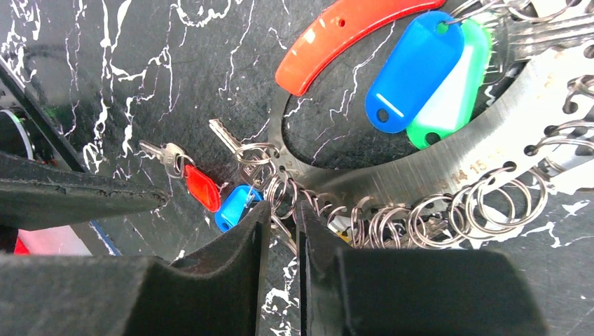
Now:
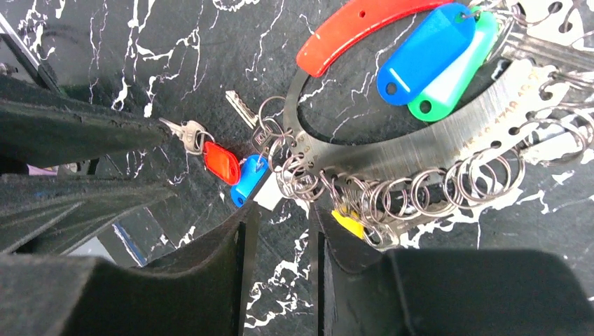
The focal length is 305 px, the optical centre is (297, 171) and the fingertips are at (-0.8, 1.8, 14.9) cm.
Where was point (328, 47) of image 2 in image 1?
[308, 62]
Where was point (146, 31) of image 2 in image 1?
[118, 50]
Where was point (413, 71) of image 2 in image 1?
[403, 93]
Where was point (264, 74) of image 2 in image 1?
[238, 93]
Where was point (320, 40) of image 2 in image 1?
[297, 56]
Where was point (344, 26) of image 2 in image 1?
[323, 38]
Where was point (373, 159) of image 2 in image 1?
[367, 183]
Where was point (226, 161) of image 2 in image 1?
[207, 187]
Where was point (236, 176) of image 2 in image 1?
[216, 203]
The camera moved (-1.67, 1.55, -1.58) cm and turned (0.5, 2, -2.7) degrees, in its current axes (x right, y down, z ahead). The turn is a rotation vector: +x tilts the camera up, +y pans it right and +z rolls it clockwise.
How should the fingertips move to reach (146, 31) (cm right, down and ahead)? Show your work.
Match in image 1: (118, 50)
Lens distortion: small
Without the rotation = (118, 50) rotated by (-0.5, -2, 2.7) degrees = (110, 42)
Shift in x = 110 - 146 = -36 px
Pixels from centre = 110 - 297 = -187 px
Depth = (focal length * move right - pixels from centre * move ahead) / shift = (305 * (-1.67) - (-187) * (-1.58)) / (-36) = (-509.35 - 295.46) / (-36) = -804.81 / (-36) = 22.4 cm
Right of the camera: about -11.3 cm
Down from the camera: about -10.4 cm
Offset = (right, down, depth) - fingertips = (-11.3, -10.4, 22.4) - (-0.8, 1.8, 14.9) = (-10.5, -12.2, 7.5) cm
If I closed now, would that point be between the fingertips? no
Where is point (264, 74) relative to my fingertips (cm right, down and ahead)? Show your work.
Match in image 1: (238, 93)
Lens distortion: small
Without the rotation = (238, 93) rotated by (-0.5, -2, 2.7) degrees = (231, 92)
Shift in x = 231 - 264 = -33 px
Pixels from centre = 231 - 297 = -66 px
Depth = (focal length * move right - pixels from centre * move ahead) / shift = (305 * (-1.67) - (-66) * (-1.58)) / (-33) = (-509.35 - 104.28) / (-33) = -613.63 / (-33) = 18.6 cm
Right of the camera = (x - centre x) * depth / focal length = (264 - 297) * 18.6 / 305 = -2.0 cm
Down from the camera = (y - centre y) * depth / focal length = (74 - 171) * 18.6 / 305 = -5.9 cm
Offset = (right, down, depth) - fingertips = (-2.0, -5.9, 18.6) - (-0.8, 1.8, 14.9) = (-1.2, -7.7, 3.7) cm
If I closed now, would that point be between the fingertips? no
